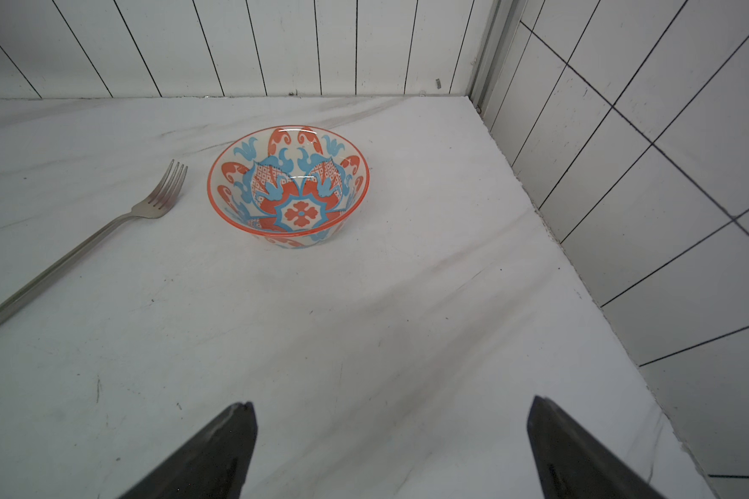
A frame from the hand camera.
TCP advance needed to reach the fork seen at (159,199): 19.2 cm
TCP advance needed to reach the patterned bowl seen at (301,177): 22.1 cm
EE-frame vertical error the patterned bowl seen at (301,177): up: 2.6 cm
left/right shift for the patterned bowl seen at (301,177): left: 9.0 cm
